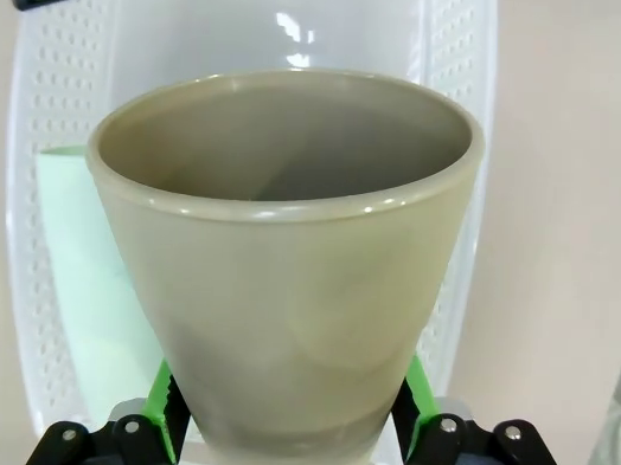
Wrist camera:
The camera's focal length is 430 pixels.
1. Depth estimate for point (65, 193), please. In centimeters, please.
14.9 centimeters.
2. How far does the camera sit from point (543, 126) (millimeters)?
247 millimeters.
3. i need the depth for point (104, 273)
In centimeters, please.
15.9 centimeters.
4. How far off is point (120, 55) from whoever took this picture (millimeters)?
253 millimeters.
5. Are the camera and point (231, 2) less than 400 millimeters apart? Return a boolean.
True
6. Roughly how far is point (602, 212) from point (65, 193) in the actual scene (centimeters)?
31.1 centimeters.
